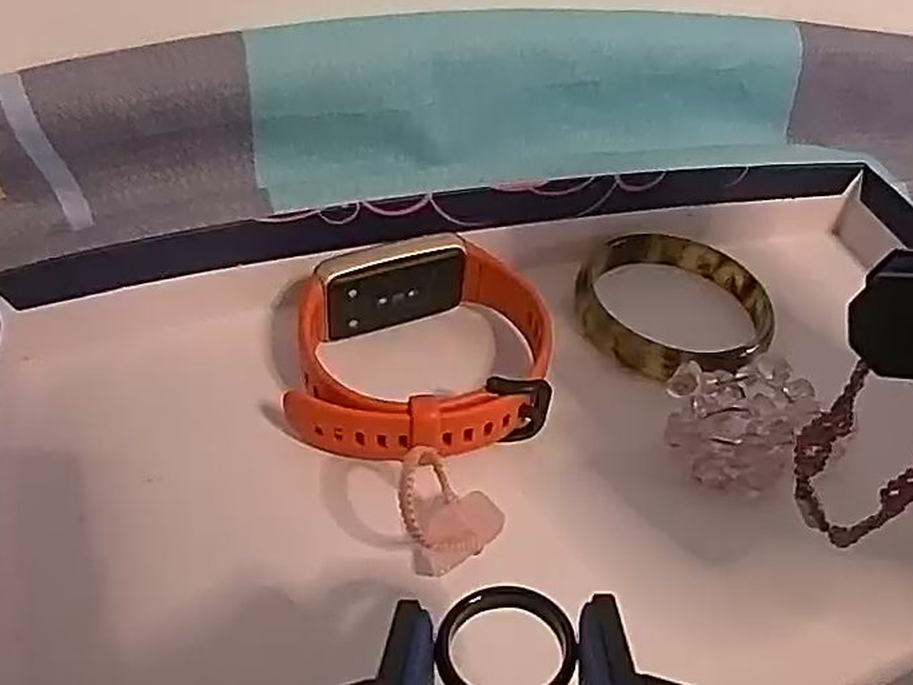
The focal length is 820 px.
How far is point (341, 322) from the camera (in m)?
0.22
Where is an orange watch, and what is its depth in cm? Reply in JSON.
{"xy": [414, 279], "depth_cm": 22.1}
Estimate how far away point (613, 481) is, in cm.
20.2
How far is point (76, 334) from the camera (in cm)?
20.7
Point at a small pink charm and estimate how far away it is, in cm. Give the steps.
Location: (451, 526)
Edge pixels: (400, 481), (475, 556)
Apparent span = sqrt((475 - 400)^2 + (556 - 481)^2) = 106 px
Actual span: about 2.5 cm
Depth = focal length * actual span / apparent span = 820 * 2.5 / 106 = 19.3 cm
